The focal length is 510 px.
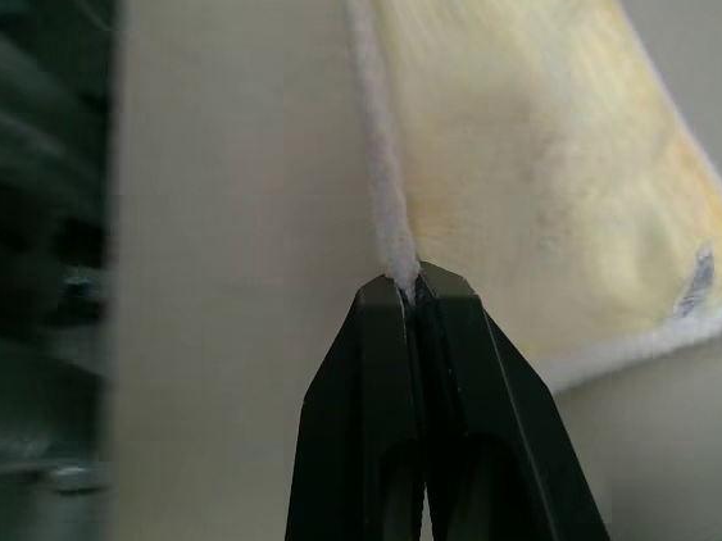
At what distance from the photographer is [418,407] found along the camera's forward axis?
0.217 feet

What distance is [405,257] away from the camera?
92 mm

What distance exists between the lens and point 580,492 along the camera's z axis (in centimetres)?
5.7

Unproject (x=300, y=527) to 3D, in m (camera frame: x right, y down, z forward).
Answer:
(-0.007, 0.028, 0.056)

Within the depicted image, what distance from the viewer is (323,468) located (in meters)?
0.06

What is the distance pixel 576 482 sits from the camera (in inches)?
2.29

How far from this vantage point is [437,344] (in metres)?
0.07

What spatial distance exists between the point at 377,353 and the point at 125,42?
0.20 m

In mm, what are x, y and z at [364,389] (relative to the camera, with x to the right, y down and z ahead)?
(1, 15, 63)

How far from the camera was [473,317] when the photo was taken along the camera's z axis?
72 millimetres

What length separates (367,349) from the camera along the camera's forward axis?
6.8 cm

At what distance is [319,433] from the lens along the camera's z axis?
6.2 centimetres

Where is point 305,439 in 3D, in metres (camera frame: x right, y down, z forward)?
(-0.007, 0.020, 0.061)
